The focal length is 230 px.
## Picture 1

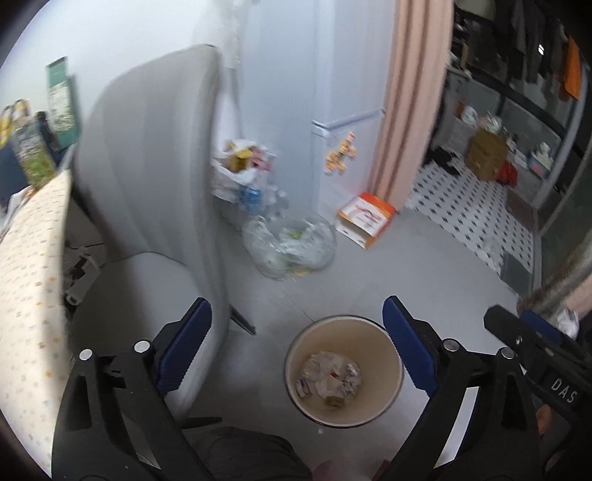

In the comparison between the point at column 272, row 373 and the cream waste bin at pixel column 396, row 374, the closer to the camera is the cream waste bin at pixel column 396, row 374.
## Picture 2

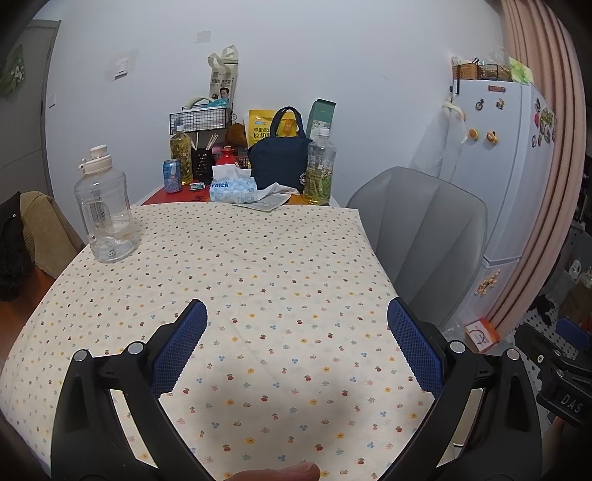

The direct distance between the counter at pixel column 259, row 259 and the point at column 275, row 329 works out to 161 mm.
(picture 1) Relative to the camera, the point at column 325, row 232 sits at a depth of 803 mm.
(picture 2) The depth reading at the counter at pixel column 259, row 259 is 420 mm.
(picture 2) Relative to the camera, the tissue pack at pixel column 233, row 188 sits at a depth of 620 mm.
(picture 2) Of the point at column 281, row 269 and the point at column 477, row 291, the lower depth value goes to the point at column 281, row 269.
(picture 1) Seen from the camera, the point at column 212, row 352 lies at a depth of 394 mm.
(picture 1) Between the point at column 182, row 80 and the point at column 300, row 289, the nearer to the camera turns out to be the point at column 182, row 80.
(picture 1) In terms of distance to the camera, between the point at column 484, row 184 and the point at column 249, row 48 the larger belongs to the point at column 484, row 184.
